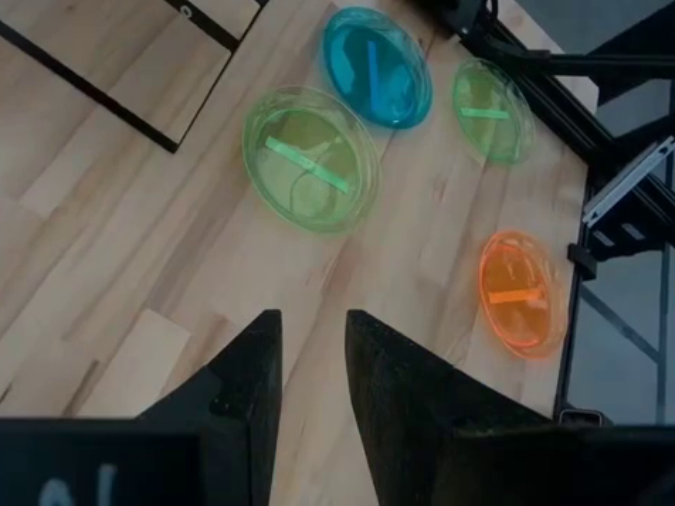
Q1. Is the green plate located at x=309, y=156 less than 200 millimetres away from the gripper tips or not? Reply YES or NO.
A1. NO

